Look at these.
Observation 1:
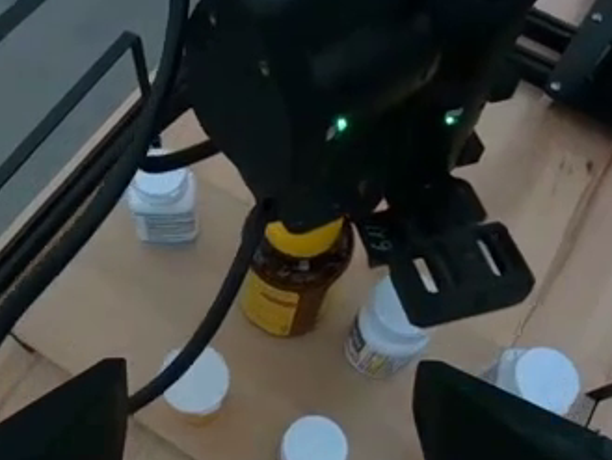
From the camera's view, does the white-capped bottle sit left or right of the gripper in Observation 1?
left
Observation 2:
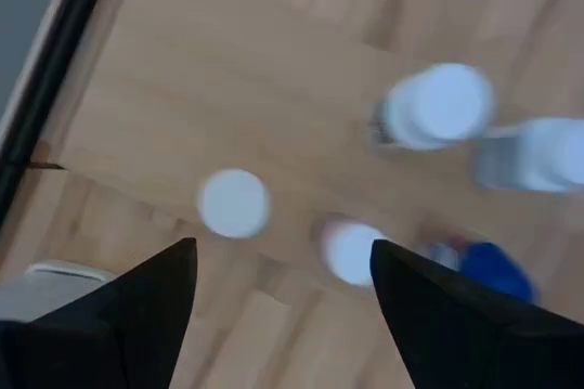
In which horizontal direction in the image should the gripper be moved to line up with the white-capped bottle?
right
